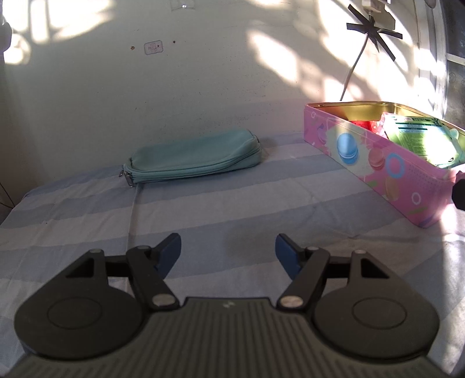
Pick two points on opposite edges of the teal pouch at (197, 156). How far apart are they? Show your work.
True size ~ 22.0 cm
Edge pixels: (121, 170), (260, 145)
Size in pixels = sqrt((260 - 121)**2 + (170 - 145)**2) = 141 px
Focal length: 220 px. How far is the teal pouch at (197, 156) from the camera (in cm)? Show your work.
Depth = focal length * true size / size in pixels = 220 * 22.0 / 141 = 34.3 cm
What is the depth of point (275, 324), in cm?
5.0
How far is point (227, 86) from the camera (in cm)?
37.9
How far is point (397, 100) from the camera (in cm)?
44.6
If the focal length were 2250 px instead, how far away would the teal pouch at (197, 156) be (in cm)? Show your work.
Depth = focal length * true size / size in pixels = 2250 * 22.0 / 141 = 351.1 cm
